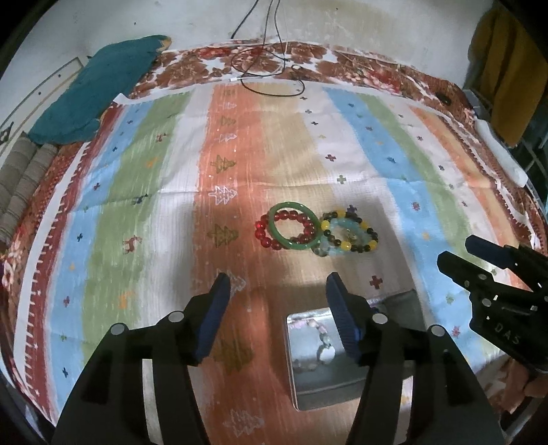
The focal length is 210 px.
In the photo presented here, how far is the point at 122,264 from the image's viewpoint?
0.748 ft

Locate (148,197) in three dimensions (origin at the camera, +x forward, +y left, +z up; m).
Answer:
(0.284, 0.203, 0.045)

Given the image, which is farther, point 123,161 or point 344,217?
point 123,161

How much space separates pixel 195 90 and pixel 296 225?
498mm

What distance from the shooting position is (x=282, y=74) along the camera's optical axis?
1.823 ft

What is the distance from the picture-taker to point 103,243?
9.42 inches

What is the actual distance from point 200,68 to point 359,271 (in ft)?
2.504

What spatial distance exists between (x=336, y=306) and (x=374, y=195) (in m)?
0.273

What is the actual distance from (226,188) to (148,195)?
130 millimetres

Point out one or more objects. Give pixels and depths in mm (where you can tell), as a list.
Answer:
- striped cloth [291,164]: 342 mm
- bracelets [315,229]

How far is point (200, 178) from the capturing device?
0.308m

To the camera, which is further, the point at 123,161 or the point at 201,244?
the point at 123,161

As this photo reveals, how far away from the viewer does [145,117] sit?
406 mm

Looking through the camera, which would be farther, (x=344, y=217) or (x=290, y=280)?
(x=344, y=217)

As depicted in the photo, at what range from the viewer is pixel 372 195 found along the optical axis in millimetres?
319

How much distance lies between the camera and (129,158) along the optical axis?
33.1cm

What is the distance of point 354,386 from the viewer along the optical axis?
0.579 ft

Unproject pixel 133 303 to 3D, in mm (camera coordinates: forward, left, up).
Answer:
(203, 178, -96)
